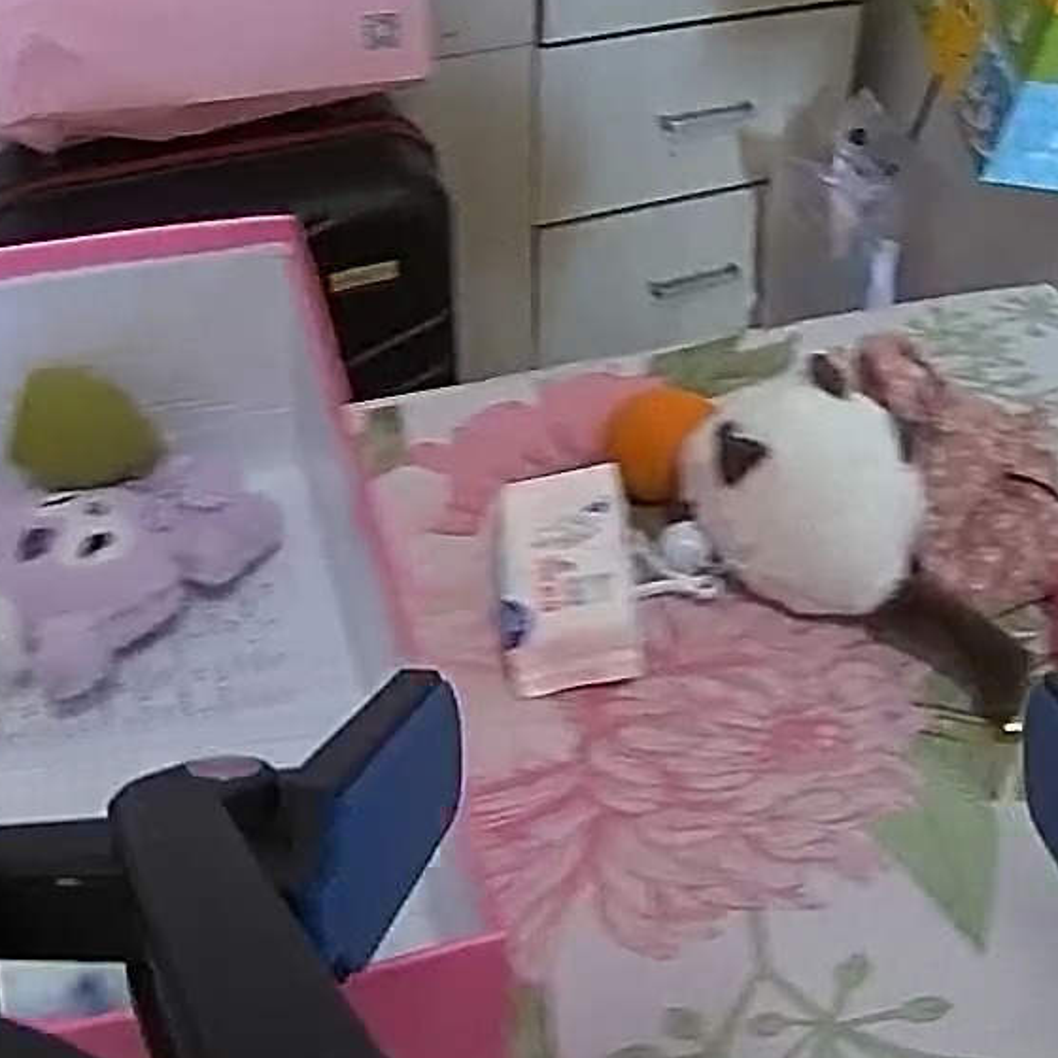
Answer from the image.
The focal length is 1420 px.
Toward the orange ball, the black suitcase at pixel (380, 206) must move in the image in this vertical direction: down.
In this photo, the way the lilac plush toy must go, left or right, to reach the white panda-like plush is right.
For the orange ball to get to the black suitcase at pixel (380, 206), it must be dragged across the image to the left.
